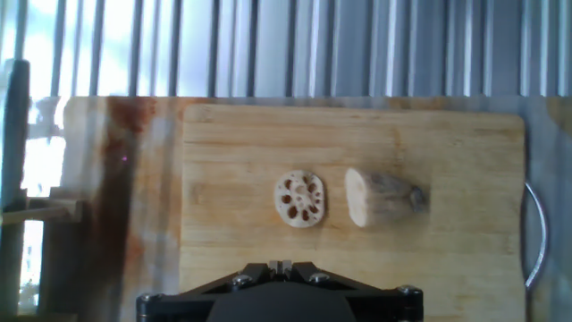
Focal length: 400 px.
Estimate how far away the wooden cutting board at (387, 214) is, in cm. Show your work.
True size ≈ 32.7 cm
Opposite edges: (184, 208), (519, 218)
Size in pixels = √((519 - 184)² + (218 - 208)²) = 335 px
Distance from the camera = focal length · true size / size in pixels = 400 · 32.7 / 335 = 39.0 cm
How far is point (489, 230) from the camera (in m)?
0.40
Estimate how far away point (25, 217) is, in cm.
33.6
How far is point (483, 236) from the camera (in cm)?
39.5
